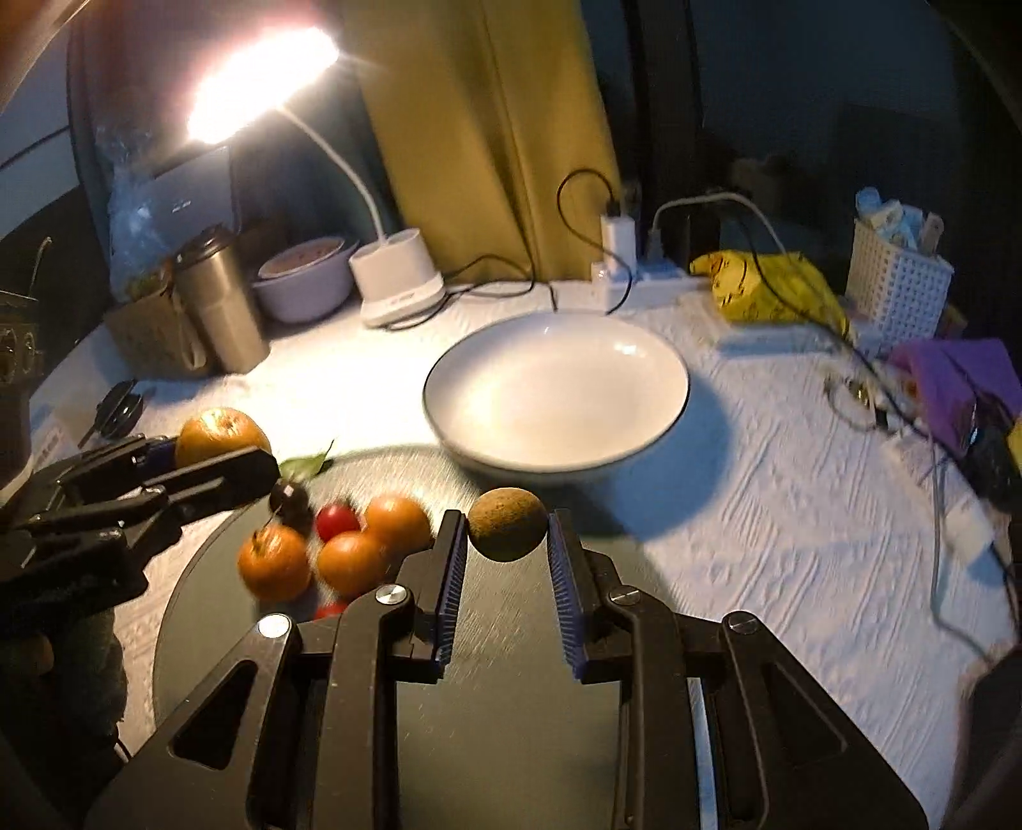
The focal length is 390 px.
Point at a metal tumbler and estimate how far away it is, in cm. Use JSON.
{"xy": [220, 306], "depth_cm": 32.4}
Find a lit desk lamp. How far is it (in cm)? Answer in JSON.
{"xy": [396, 281], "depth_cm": 42.4}
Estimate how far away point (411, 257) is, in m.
0.414
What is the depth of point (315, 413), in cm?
31.0
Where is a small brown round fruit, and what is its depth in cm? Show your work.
Location: (507, 523)
Edges: (506, 488), (509, 562)
Apparent size = sqrt((509 - 506)^2 + (562 - 488)^2) = 74 px
Actual size: about 2.3 cm
Depth = focal length * actual size / apparent size = 390 * 2.3 / 74 = 12.1 cm
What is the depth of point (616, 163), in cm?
31.7
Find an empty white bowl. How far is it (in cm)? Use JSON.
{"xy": [556, 393], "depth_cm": 27.9}
